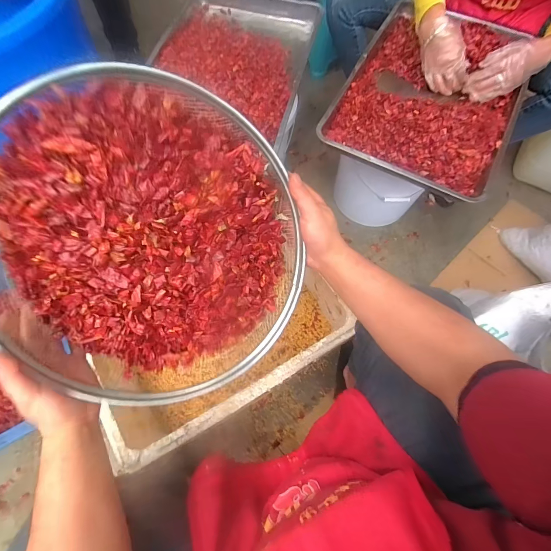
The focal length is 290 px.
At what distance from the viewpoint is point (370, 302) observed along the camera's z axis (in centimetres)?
38.0

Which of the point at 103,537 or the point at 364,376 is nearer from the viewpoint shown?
the point at 103,537

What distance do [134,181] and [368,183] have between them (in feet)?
2.33

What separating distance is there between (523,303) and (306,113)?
39.64 inches

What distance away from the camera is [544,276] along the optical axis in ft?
3.03

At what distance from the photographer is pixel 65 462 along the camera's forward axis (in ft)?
1.05

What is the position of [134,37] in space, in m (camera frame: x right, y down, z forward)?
(-0.555, -0.927, 1.159)

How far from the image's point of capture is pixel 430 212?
108.3 cm

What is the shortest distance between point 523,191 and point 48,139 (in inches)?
54.36

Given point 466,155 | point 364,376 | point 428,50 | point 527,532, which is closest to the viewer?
point 527,532

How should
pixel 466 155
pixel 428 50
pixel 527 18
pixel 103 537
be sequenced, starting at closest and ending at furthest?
pixel 103 537
pixel 466 155
pixel 428 50
pixel 527 18

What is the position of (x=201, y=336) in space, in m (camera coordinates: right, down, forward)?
(-0.111, 0.091, 0.426)

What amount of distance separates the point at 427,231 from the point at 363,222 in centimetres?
23.7

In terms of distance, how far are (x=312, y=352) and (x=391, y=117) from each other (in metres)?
0.55

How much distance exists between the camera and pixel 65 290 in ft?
1.14

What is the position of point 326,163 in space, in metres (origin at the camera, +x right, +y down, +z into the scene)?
(0.196, -0.430, 1.155)

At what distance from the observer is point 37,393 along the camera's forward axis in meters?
0.31

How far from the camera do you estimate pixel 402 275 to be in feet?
3.36

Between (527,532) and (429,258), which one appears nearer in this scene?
(527,532)

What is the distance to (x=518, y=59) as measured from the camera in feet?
2.11

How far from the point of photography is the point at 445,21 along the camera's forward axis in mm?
665

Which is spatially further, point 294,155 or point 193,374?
point 294,155

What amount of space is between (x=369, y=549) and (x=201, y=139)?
1.457 ft
